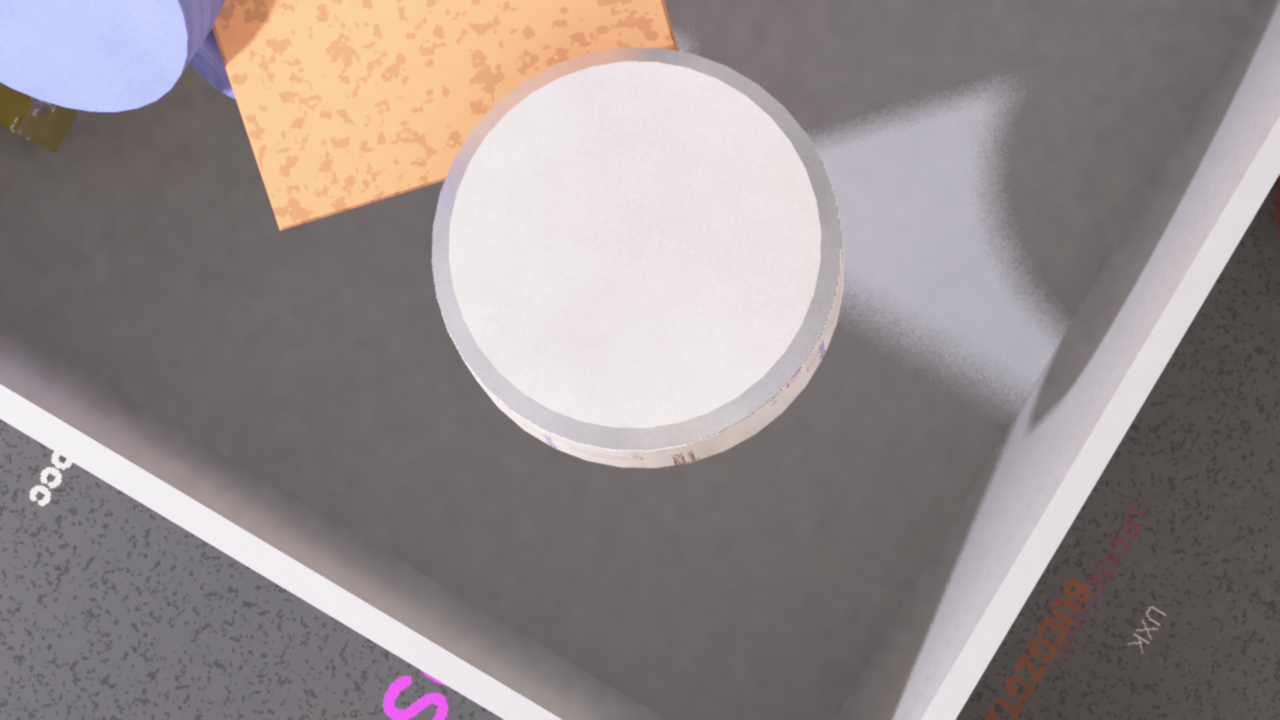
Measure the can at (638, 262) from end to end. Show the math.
Physical size ~ 8.7 cm
Edges: (606, 50), (669, 465)
Size in pixels = sqrt((669 - 606)**2 + (465 - 50)**2) = 420 px
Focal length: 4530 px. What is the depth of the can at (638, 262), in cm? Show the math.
Depth = focal length * physical size / size in pixels = 4530 * 8.7 / 420 = 93.8 cm
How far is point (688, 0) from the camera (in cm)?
111.8
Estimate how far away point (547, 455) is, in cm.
111.6
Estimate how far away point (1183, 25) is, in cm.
111.8
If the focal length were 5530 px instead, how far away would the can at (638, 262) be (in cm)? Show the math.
Depth = focal length * physical size / size in pixels = 5530 * 8.7 / 420 = 114.5 cm
